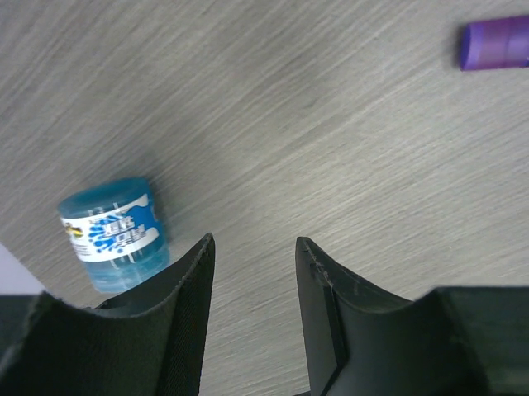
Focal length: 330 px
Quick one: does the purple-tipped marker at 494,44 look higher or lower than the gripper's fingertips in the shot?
higher

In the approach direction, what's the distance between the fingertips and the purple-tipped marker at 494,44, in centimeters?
9.6

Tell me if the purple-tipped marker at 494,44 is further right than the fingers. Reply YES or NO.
YES

